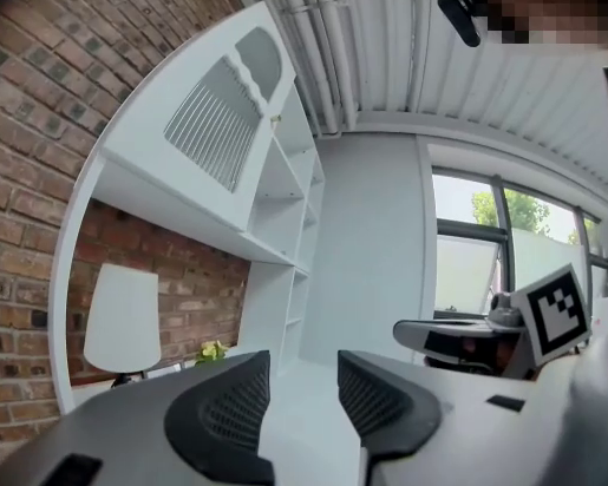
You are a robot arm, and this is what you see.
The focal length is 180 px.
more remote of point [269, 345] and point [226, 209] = Point [269, 345].
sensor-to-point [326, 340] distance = 46 inches.
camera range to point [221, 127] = 12 inches.
